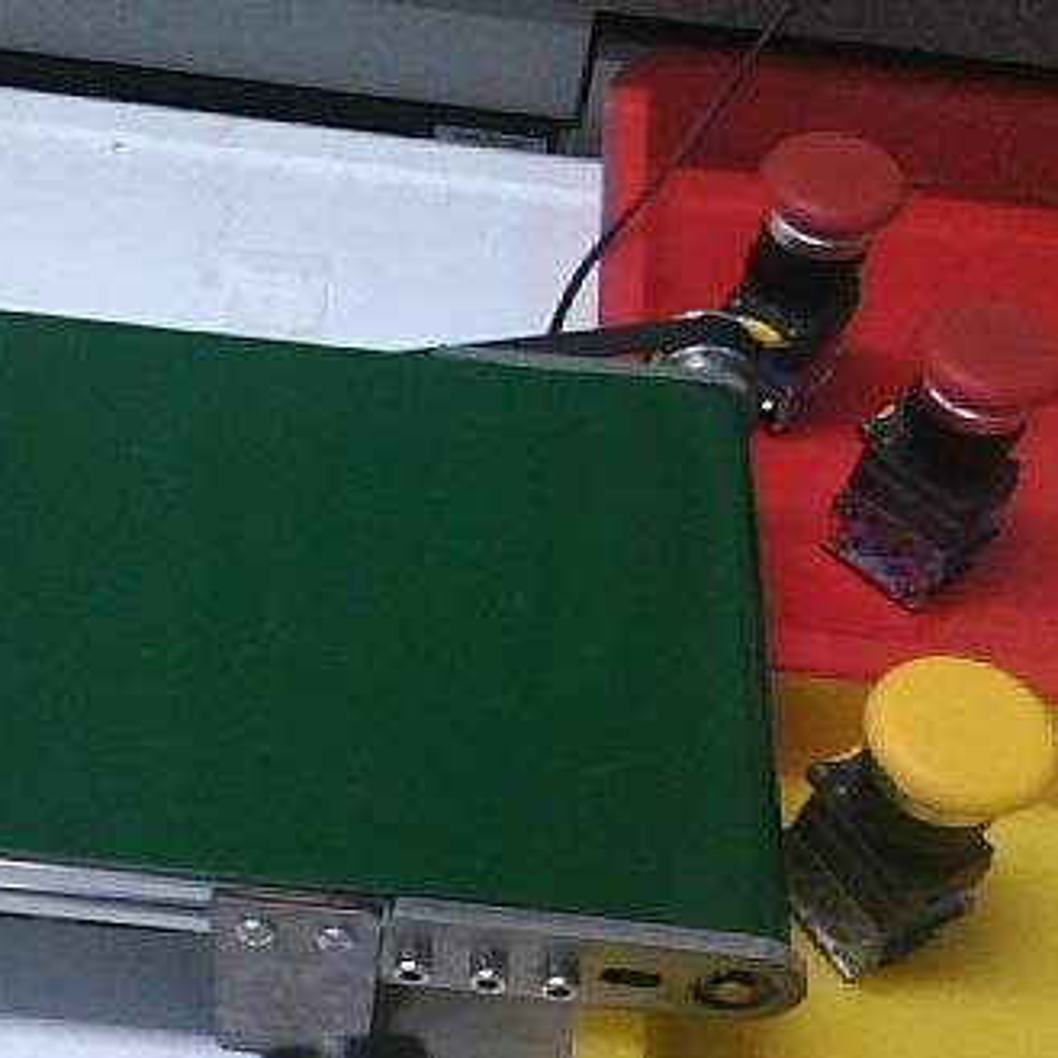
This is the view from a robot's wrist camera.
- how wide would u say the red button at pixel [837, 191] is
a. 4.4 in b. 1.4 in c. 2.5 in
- b
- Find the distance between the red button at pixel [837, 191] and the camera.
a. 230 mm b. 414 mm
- b
